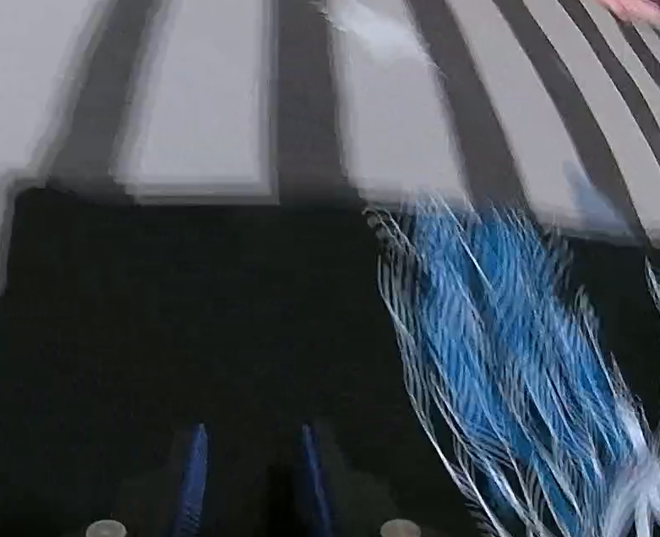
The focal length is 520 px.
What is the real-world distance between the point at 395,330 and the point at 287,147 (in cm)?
10.1

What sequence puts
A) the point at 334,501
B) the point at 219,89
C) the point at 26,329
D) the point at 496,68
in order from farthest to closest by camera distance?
the point at 496,68 > the point at 219,89 > the point at 26,329 > the point at 334,501

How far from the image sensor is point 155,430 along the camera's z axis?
0.487 feet

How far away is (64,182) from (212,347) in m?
0.096

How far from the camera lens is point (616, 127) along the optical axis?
35.6 centimetres

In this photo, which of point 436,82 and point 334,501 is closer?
point 334,501

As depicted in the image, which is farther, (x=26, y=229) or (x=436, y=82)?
(x=436, y=82)

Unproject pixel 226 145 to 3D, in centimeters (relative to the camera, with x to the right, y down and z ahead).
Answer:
(-4.6, -5.6, 22.7)

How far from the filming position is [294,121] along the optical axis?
9.75 inches

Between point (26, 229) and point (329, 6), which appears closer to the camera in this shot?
point (26, 229)

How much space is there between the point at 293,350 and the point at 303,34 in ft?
0.670

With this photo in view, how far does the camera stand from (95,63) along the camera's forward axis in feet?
0.768

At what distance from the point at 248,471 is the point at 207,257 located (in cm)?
8.0

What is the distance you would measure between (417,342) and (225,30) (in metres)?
0.206

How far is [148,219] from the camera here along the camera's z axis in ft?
0.629

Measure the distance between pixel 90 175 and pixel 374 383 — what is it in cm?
14.0

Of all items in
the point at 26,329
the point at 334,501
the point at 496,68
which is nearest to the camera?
the point at 334,501

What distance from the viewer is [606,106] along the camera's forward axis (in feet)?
1.210

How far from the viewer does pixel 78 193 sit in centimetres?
19.1

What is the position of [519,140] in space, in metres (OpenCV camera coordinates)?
(0.117, -0.078, 0.299)

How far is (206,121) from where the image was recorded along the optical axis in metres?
0.232

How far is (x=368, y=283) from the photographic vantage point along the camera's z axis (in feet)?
0.650

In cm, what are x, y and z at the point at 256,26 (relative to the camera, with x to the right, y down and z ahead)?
(-3.9, -14.3, 28.3)
